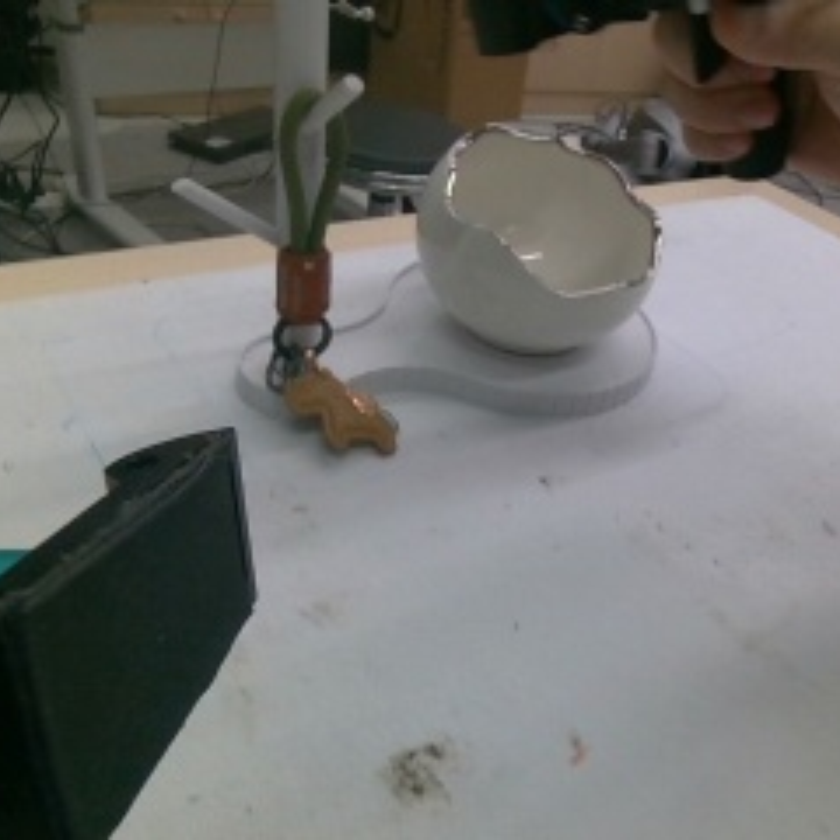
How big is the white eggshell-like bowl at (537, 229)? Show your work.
True span: about 12.6 cm
Opposite edges: (425, 196), (645, 296)
Span in pixels = sqrt((645 - 425)^2 + (296 - 196)^2) = 242 px
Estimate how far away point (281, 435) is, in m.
0.362
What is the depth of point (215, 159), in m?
2.129
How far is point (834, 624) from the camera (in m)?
0.332
